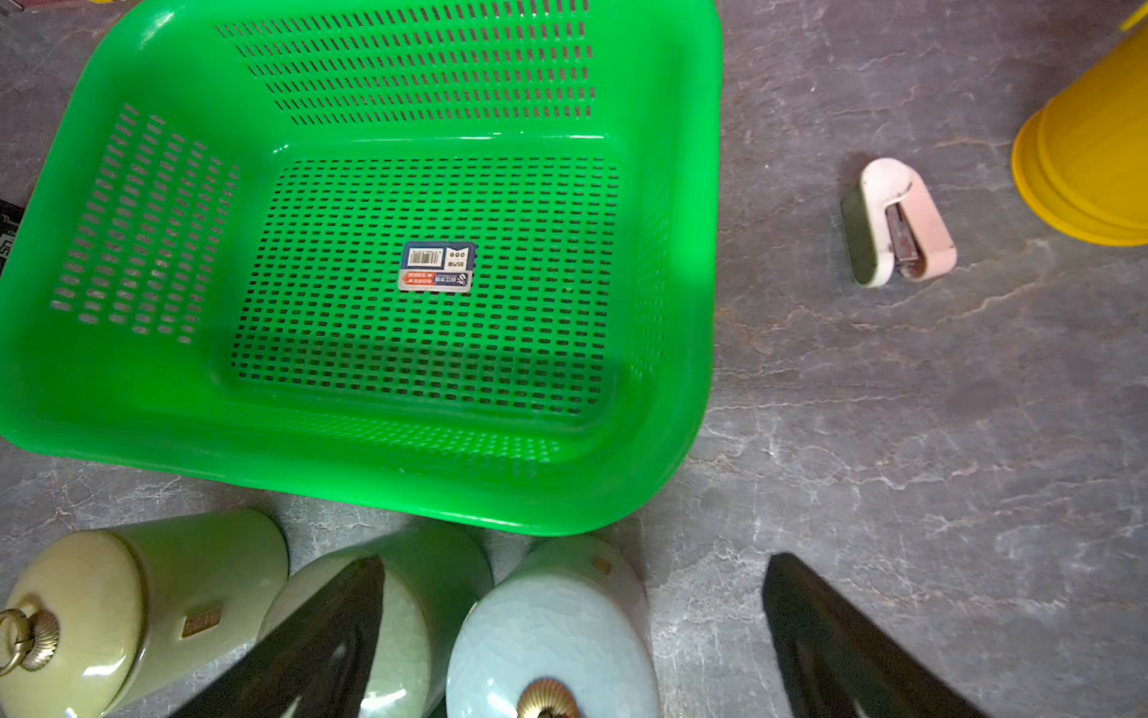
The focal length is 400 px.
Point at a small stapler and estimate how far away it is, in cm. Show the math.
Location: (897, 220)
Edge pixels: (881, 158), (908, 278)
Apparent size = √((908 − 881)² + (278 − 158)²) = 123 px
Physical size ≈ 6.6 cm
Distance = focal length × physical size / apparent size = 400 × 6.6 / 123 = 21.5 cm
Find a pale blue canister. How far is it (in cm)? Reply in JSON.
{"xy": [553, 627], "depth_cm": 15.0}
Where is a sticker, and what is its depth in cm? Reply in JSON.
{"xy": [438, 265], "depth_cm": 28.7}
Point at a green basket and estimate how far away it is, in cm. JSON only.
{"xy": [372, 447], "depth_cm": 19.4}
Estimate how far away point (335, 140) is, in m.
0.324
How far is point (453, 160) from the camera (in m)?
0.304
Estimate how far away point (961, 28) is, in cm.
26.6
